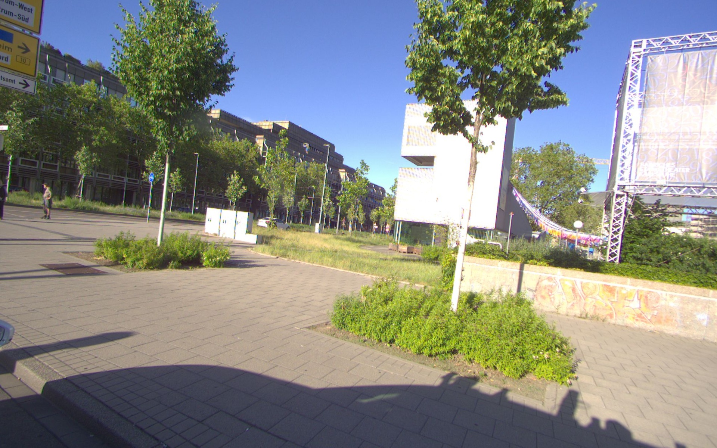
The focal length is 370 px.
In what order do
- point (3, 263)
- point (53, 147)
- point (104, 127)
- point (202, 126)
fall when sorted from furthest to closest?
point (104, 127), point (53, 147), point (202, 126), point (3, 263)

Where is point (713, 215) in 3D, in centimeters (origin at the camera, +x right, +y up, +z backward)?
(1469, 75, -1530)

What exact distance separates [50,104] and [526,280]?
63081 millimetres

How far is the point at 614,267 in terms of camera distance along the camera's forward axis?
39.3 ft

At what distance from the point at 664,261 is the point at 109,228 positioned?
22688 mm

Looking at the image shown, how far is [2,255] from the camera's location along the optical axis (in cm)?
748

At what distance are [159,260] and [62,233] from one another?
307 inches

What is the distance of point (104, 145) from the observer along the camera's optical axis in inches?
1915

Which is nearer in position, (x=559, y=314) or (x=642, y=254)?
(x=559, y=314)

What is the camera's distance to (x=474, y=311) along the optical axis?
599 cm

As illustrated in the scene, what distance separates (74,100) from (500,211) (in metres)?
55.0

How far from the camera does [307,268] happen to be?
10.2 meters

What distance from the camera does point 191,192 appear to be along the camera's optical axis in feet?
258

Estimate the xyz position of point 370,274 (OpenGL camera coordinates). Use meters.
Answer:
(0.29, -1.08, -10.37)

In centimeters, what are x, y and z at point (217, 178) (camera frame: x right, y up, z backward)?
(-2681, 1003, -6932)

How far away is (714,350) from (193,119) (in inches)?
442

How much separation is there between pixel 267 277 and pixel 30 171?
212 feet

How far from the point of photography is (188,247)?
8.54 m

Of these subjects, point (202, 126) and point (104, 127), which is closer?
point (202, 126)

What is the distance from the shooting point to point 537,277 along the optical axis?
8.15 metres

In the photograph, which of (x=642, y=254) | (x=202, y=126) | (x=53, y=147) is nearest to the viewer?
(x=202, y=126)

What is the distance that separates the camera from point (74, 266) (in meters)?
7.09

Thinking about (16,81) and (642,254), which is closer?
(16,81)
